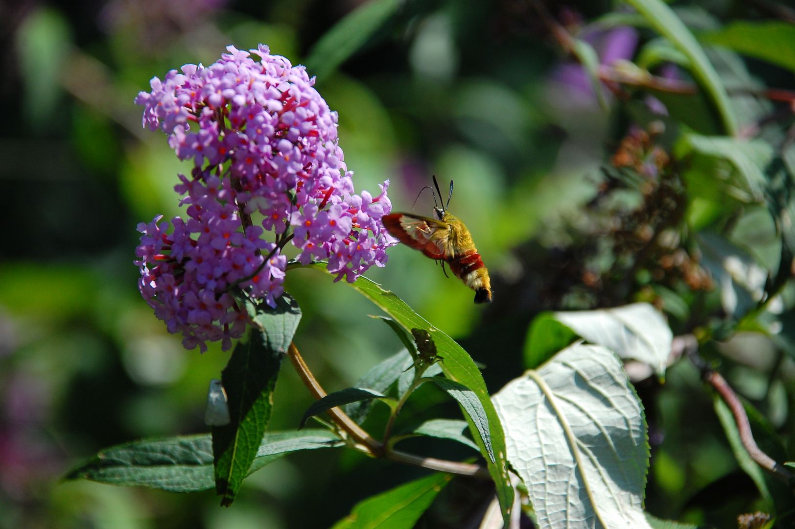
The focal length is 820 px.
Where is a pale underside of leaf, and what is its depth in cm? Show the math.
Position in the image: (625, 332)
Edges: (555, 313), (670, 345)
Size in pixels = √((670 − 555)² + (345 − 313)²) = 119 px
Actual size ≈ 3.5 cm
Distance = focal length × actual size / size in pixels = 820 × 3.5 / 119 = 24.1 cm
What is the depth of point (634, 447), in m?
0.207
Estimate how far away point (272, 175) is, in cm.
18.4
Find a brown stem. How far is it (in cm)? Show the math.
Position in the image: (369, 440)
Edges: (287, 354), (490, 478)
Size in pixels = √((490 − 287)² + (478 − 354)²) = 238 px
Actual size ≈ 6.0 cm
Distance = focal length × actual size / size in pixels = 820 × 6.0 / 238 = 20.7 cm
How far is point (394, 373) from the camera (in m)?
0.221
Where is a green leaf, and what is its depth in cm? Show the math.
Position in the image: (186, 460)
Edges: (67, 474), (341, 441)
Size in pixels = √((341 − 67)² + (474 − 441)²) = 276 px
Actual size ≈ 6.9 cm
Distance = focal length × actual size / size in pixels = 820 × 6.9 / 276 = 20.5 cm
